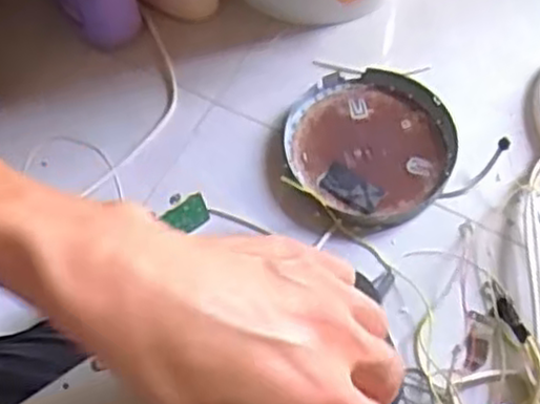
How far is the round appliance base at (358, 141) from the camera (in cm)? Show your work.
Edge pixels: (281, 147), (458, 147)
Physical span ≈ 21.1 cm
Apparent span = 458 − 281 = 177 px
Focal length ≈ 760 px
Depth = focal length × physical span ÷ apparent span = 760 × 21.1 ÷ 177 = 90.6 cm
